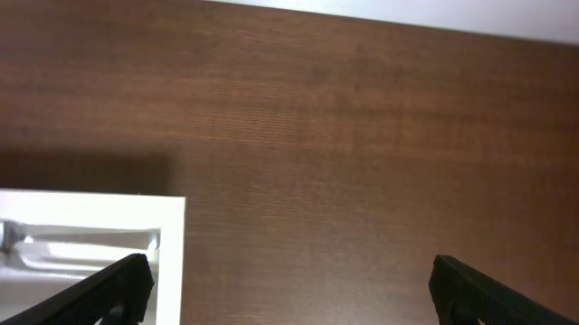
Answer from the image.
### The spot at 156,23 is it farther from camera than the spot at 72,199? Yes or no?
Yes

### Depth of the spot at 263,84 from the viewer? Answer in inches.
12.1 inches

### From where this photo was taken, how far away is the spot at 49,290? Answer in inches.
10.5 inches

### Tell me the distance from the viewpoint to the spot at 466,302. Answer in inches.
3.0 inches

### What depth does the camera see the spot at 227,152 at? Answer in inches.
11.7 inches

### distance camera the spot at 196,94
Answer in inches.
11.8 inches

